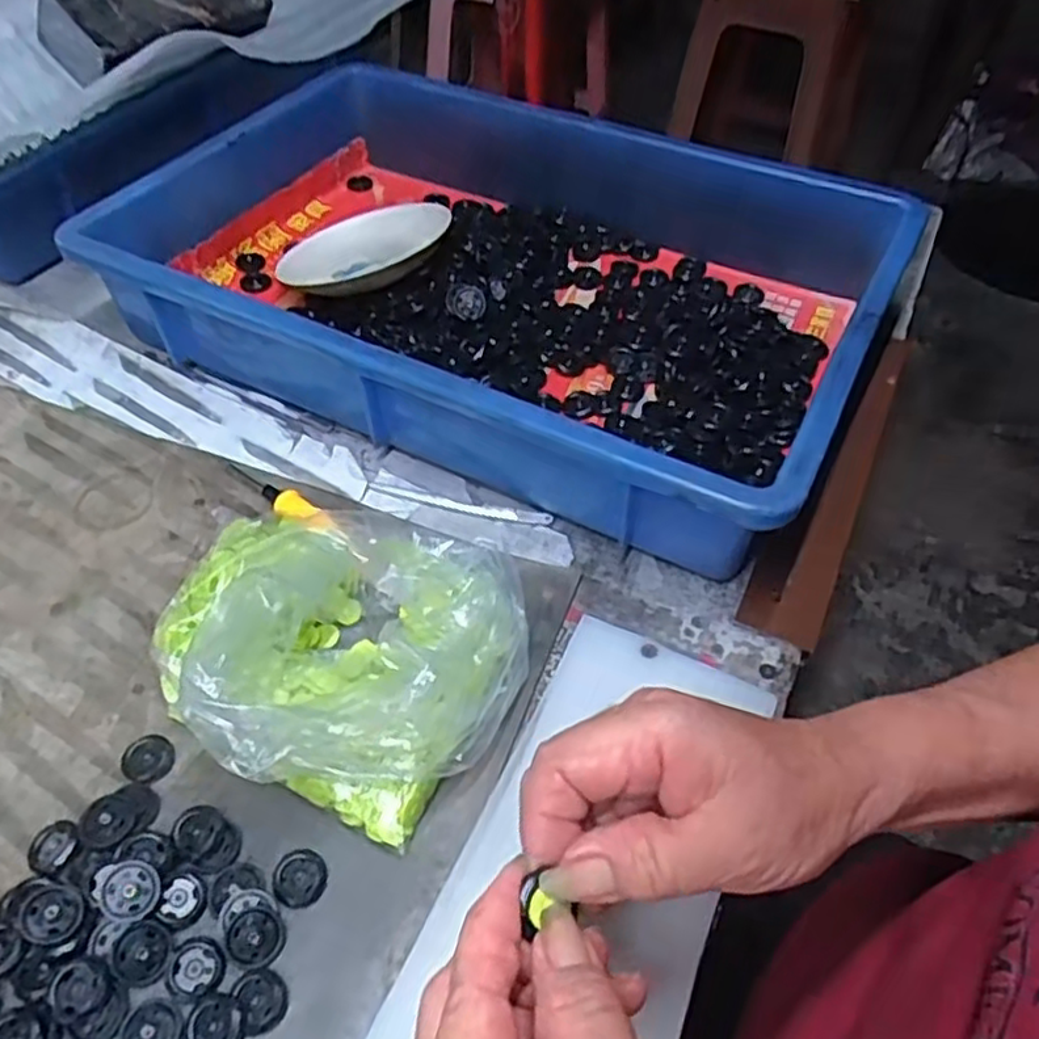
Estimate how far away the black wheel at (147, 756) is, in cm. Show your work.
Opposite edges: (120, 759), (175, 759)
Physical size: about 2.3 cm
Size in the image = 175 - 120 = 55 px
Focal length: about 810 px
Distance = focal length * physical size / size in the image = 810 * 2.3 / 55 = 33.9 cm
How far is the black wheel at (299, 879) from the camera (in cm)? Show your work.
Opposite edges: (299, 849), (299, 909)
Physical size: about 2.3 cm
Size in the image = 909 - 849 = 60 px
Distance = focal length * physical size / size in the image = 810 * 2.3 / 60 = 31.0 cm
